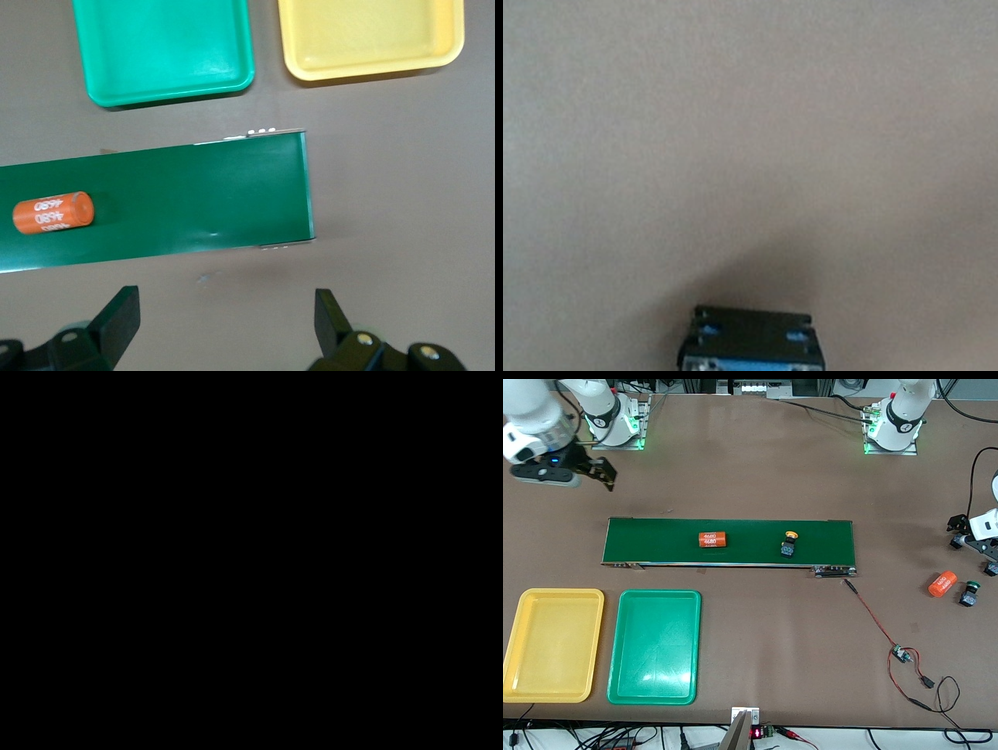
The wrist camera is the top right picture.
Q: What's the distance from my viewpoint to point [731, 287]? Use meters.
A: 0.170
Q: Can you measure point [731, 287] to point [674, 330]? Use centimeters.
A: 2.0
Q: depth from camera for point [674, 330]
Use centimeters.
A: 17.4
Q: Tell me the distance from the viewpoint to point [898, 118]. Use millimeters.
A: 159
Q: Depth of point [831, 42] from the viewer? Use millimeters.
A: 154
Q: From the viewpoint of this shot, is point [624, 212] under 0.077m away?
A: no
